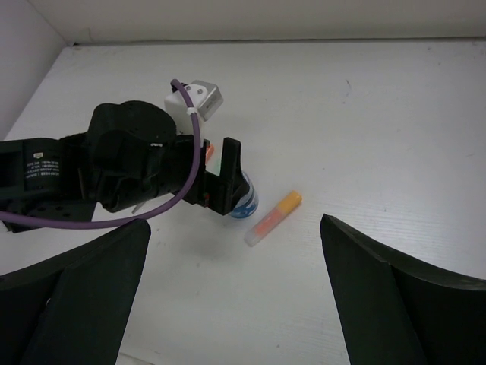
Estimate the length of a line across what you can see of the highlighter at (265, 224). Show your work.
Actual size ≈ 12.2 cm
Endpoints: (246, 243), (299, 194)
Size in pixels = √((299 − 246)² + (243 − 194)²) = 72 px
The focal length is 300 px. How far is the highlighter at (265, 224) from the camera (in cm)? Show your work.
Distance from the camera = focal length × actual size / size in pixels = 300 × 12.2 / 72 = 50.8 cm
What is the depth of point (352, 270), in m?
0.105
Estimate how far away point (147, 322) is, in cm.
48.9
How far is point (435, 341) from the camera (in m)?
0.062
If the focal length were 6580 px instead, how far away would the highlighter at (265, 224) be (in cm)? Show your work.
Distance from the camera = focal length × actual size / size in pixels = 6580 × 12.2 / 72 = 1114.9 cm
